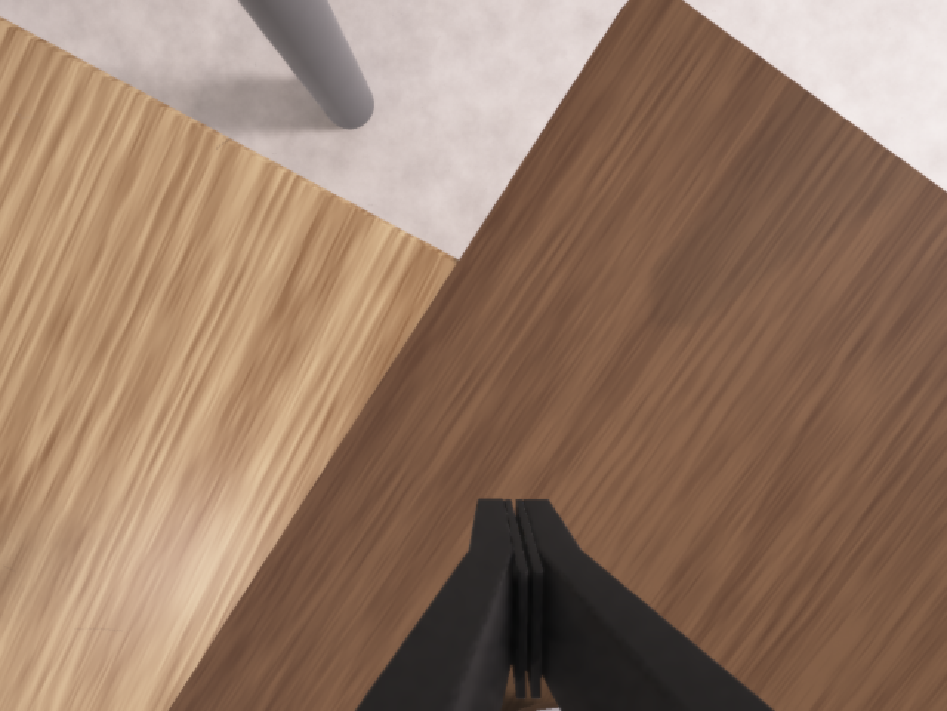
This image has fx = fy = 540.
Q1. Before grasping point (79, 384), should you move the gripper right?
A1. No

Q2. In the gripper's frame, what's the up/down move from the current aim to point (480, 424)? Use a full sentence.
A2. In the end effector frame, the vertical misalignment between the approach axis and point (480, 424) is 0.9 cm up.

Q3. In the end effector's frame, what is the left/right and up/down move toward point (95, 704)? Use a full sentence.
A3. To aim the arm at point (95, 704), jog it 16.4 cm to the left and 10.8 cm down.

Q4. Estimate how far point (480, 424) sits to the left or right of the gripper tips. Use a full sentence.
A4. To be in line with point (480, 424), the fingertips should slide 0.6 cm to the left.

